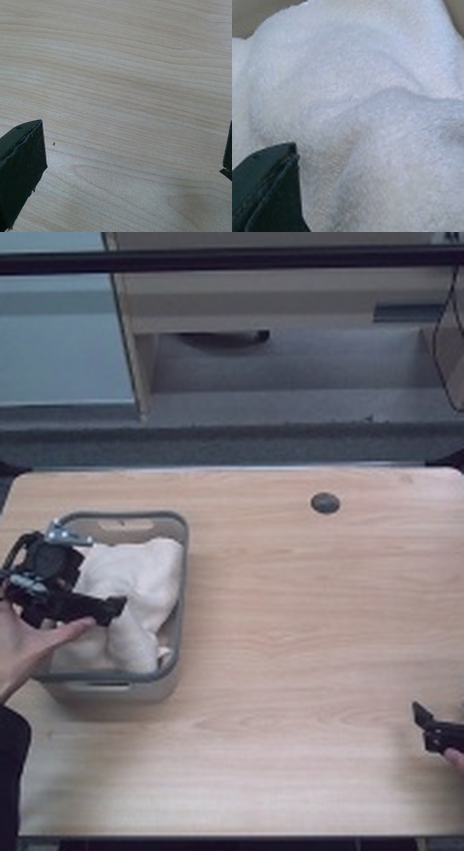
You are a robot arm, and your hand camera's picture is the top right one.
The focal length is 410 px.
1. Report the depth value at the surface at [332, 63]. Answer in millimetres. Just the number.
172
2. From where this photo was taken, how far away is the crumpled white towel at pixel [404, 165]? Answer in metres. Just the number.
0.112
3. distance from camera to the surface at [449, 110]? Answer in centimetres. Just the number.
13.1
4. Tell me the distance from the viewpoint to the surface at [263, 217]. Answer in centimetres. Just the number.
7.7
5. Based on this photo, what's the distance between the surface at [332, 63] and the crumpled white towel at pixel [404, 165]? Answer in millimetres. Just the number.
73
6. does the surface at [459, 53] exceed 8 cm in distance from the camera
yes
